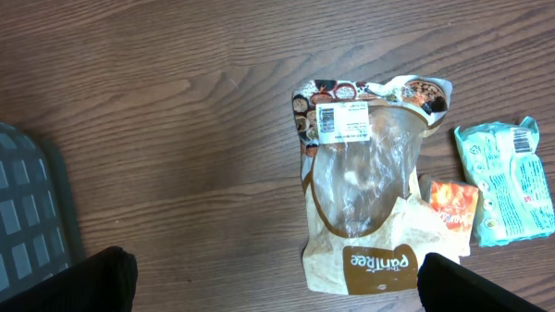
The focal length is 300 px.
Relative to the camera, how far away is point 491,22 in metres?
0.31

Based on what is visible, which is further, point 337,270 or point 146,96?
point 146,96

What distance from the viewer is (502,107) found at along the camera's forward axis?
0.32 meters

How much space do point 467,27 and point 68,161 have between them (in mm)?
449

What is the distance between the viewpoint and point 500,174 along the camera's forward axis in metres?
0.30

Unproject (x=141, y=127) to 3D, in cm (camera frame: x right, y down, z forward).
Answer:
(-14.8, -3.1, 32.3)

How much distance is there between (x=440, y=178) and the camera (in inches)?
12.66

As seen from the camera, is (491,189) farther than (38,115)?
No

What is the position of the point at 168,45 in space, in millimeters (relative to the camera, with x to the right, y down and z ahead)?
(-115, -117, 317)

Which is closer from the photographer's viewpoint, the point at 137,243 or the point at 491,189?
the point at 491,189

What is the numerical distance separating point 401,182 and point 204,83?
222mm

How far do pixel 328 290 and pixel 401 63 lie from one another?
25.3cm

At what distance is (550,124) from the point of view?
0.32 m

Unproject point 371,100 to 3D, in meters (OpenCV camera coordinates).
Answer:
(0.088, -0.052, 0.285)

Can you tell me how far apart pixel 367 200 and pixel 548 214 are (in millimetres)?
178

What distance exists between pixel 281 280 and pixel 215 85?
8.86 inches

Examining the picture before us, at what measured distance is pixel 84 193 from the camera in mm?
328

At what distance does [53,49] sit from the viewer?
0.32 metres

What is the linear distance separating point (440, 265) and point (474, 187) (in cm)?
25.9

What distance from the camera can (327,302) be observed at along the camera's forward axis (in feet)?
1.09

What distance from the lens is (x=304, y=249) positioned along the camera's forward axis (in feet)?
1.08
